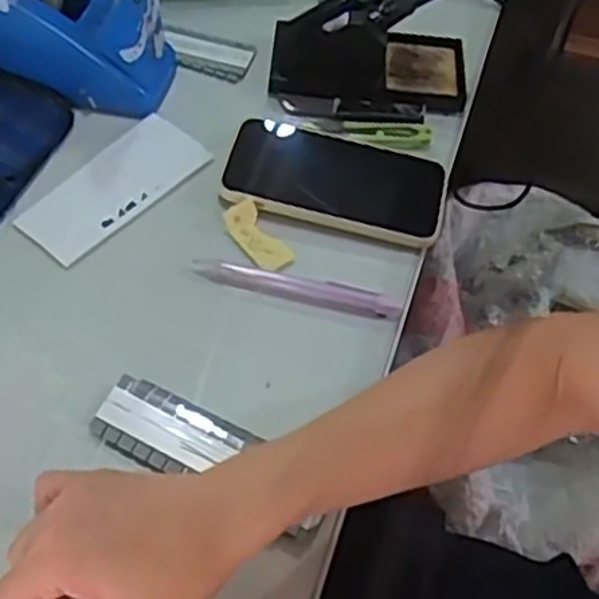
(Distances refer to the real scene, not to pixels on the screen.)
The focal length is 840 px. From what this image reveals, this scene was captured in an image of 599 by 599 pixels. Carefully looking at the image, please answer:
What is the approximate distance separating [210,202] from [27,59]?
18.5 cm

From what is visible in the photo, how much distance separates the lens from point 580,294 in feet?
3.427

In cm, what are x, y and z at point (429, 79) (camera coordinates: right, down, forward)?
(10.9, -18.5, 69.5)

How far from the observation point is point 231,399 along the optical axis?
1.748 ft

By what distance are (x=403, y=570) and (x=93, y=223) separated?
0.313 meters

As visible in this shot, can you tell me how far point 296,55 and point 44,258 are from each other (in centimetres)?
26.3

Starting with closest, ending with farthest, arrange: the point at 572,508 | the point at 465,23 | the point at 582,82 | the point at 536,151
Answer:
1. the point at 465,23
2. the point at 572,508
3. the point at 582,82
4. the point at 536,151

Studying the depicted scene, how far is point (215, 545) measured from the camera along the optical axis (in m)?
0.387

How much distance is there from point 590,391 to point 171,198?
32.4cm

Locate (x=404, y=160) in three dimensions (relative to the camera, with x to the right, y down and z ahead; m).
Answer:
(0.080, -0.107, 0.637)

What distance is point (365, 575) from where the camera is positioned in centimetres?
56.8

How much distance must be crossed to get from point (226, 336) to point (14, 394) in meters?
0.137

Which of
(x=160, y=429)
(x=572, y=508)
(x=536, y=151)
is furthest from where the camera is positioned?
(x=536, y=151)

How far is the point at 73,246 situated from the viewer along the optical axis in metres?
0.576

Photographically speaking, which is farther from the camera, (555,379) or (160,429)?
(160,429)

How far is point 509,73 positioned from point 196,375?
40.90 inches

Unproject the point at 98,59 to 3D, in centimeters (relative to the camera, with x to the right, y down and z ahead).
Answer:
(-15.3, -18.3, 61.9)

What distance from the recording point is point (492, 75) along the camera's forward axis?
140.3cm

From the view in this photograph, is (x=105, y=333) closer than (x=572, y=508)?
Yes

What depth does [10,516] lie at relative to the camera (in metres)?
0.478

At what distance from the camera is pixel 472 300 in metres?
1.074

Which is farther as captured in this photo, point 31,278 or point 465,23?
point 465,23

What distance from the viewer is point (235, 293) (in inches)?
22.57
